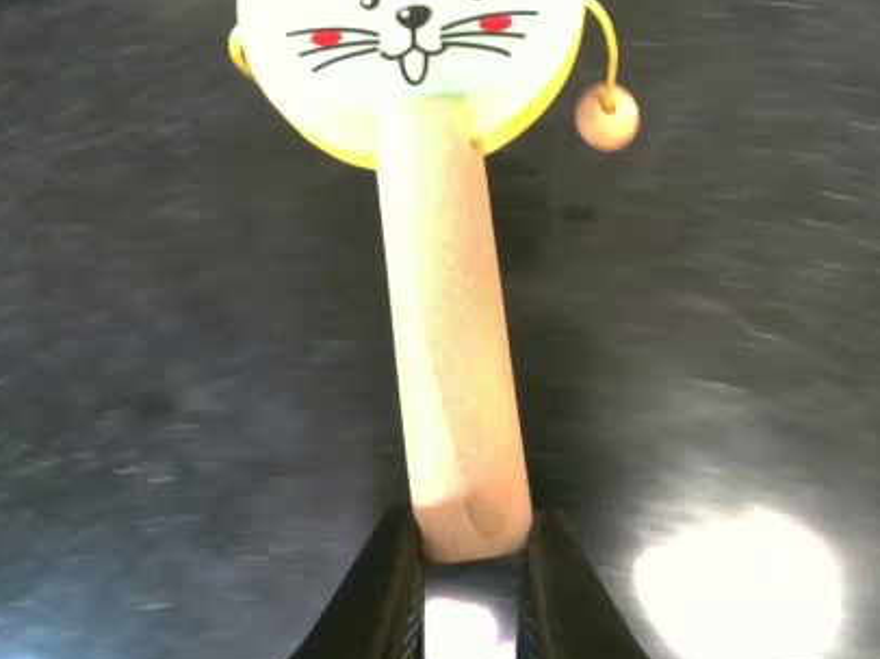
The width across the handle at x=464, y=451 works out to 1.3cm.
